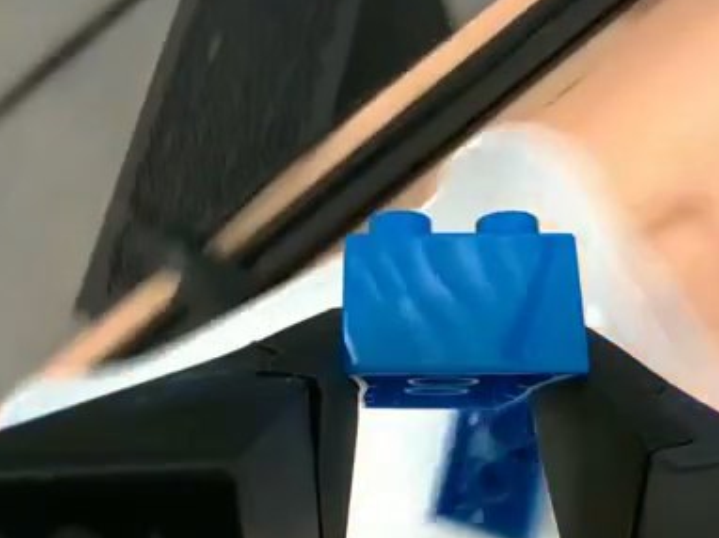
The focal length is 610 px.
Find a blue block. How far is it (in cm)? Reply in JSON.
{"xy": [462, 301], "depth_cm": 7.2}
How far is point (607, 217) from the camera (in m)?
0.231
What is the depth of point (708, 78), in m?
0.238
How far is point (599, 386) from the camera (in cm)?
7.5
